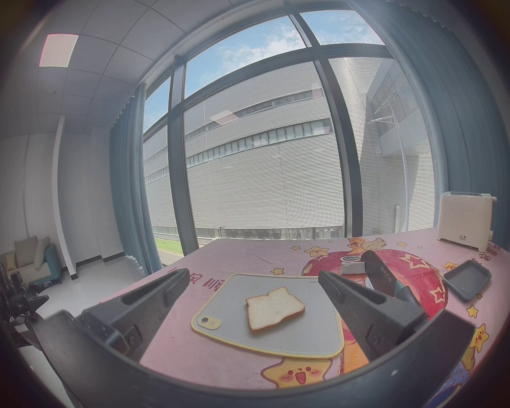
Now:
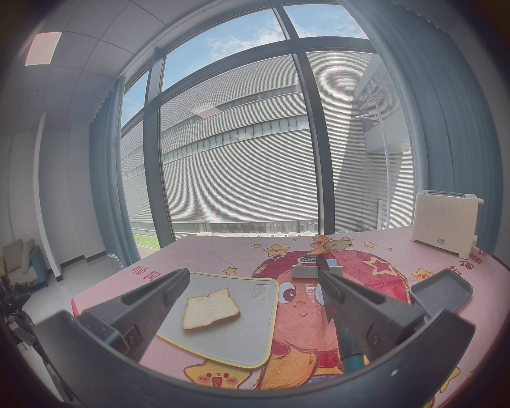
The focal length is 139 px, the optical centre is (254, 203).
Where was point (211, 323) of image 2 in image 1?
[280, 320]
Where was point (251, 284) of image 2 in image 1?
[305, 282]
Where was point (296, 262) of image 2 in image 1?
[340, 261]
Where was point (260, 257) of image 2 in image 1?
[303, 258]
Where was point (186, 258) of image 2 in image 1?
[225, 260]
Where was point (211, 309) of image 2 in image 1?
[275, 308]
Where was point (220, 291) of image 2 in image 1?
[279, 290]
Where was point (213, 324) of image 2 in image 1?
[281, 323]
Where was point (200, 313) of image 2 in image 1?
[266, 312]
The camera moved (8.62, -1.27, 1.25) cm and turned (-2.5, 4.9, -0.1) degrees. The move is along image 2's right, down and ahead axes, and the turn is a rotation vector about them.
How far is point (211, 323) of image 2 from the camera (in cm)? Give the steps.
In image 1: (280, 320)
Lens distortion: too large to triangulate
Estimated depth ≈ 16.0 cm
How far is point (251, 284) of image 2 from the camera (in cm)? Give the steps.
In image 1: (305, 282)
Lens distortion: too large to triangulate
Estimated depth ≈ 25.2 cm
